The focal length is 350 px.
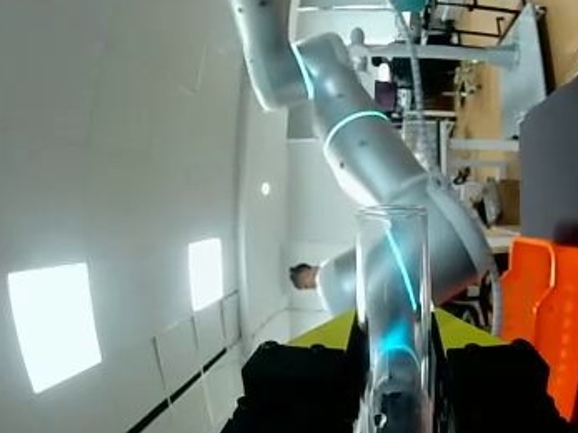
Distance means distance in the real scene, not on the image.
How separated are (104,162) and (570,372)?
2.28 metres

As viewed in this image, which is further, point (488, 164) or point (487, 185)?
point (488, 164)

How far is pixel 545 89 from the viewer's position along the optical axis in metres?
1.50

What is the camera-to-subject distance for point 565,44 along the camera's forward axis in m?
1.30

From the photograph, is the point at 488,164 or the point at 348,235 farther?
the point at 348,235

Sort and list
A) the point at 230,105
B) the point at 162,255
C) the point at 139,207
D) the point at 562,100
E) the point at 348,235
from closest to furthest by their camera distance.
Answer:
the point at 562,100, the point at 139,207, the point at 162,255, the point at 230,105, the point at 348,235

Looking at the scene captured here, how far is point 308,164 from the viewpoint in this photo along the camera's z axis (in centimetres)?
544.4

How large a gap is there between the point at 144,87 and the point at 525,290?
2.50m

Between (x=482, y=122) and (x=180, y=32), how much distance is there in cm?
301.4

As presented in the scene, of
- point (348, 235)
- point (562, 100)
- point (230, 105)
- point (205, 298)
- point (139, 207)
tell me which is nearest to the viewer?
point (562, 100)

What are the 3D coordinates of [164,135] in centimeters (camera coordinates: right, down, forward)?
(-99.2, -57.9, 257.4)

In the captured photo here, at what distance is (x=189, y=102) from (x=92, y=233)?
4.906ft

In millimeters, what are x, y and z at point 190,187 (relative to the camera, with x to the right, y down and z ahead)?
(-871, -232, 3020)

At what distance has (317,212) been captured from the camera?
5387 millimetres

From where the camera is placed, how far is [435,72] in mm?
3616

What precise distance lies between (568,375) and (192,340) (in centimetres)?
302.3

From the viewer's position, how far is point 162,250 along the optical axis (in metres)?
2.62

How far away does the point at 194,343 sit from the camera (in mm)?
2954

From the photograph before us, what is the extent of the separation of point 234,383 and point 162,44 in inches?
132.74

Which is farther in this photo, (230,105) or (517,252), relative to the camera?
(230,105)

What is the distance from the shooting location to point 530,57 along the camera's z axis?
162.0cm

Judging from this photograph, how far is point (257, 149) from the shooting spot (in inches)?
167.62

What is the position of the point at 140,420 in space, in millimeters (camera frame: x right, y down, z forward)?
(-1145, 1406, 2039)
